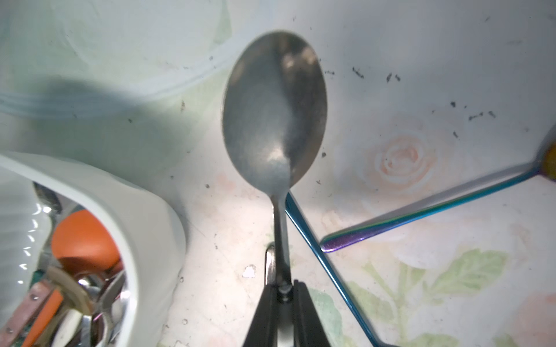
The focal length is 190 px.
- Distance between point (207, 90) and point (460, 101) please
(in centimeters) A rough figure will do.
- 19 centimeters.
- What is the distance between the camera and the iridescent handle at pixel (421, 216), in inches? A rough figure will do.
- 6 inches.
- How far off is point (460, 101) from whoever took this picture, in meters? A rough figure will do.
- 0.14 meters.
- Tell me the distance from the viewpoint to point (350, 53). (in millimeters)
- 145 millimeters.
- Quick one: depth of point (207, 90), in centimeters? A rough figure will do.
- 16 centimeters.
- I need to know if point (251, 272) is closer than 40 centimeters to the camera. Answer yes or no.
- Yes.
